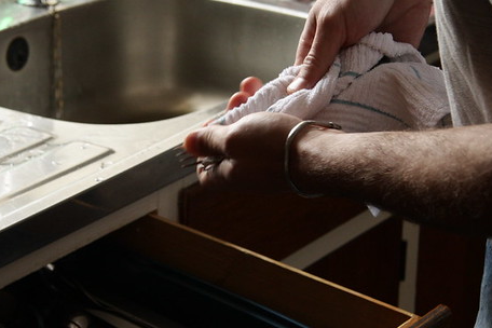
Depth comparison of the point at x=128, y=310 and the point at x=451, y=5: the farther is the point at x=128, y=310.
From the lens, the fork @ x=195, y=160 is about 1.94 m away.
Seen from the camera, the crumpled dish towel @ x=361, y=91 lies at a depth of 1.80 m.
The estimated depth of the point at x=322, y=224 from the camera is 2.20 m.
distance from the fork @ x=195, y=160 to the crumpled dish towel @ x=361, y=91 is roughly 0.22 m
The distance from the camera to the point at x=230, y=155 comes out to 1.70 m.
